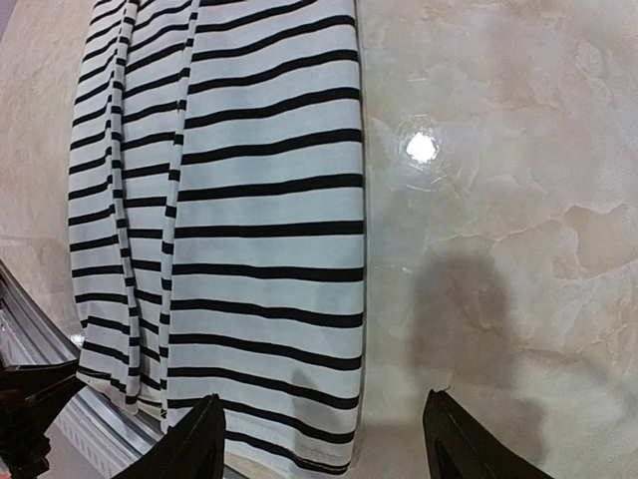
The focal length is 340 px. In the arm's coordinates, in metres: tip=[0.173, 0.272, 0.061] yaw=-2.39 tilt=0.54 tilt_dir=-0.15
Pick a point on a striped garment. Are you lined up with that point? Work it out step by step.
Striped garment: pixel (215, 179)
Where the gripper would land: (362, 360)
Offset right in the image ≈ -0.072 m
Offset up in the image ≈ 0.081 m
Image right, in the arm's axes = (cos(yaw), sin(yaw)) = (cos(-2.39), sin(-2.39)) = (-0.731, -0.683)
Image up, in the arm's axes = (-sin(yaw), cos(yaw)) = (0.683, -0.731)
Move = offset right * image right + offset up * image up = -0.072 * (-0.731, -0.683) + 0.081 * (0.683, -0.731) = (0.108, -0.010) m
Goal = tip + move = (0.173, 0.272) + (0.108, -0.010) = (0.281, 0.262) m
Length of the move = sqrt(0.108^2 + (-0.010)^2) = 0.108 m
Lined up (within 0.02 m)? 0.108 >= 0.02, so no
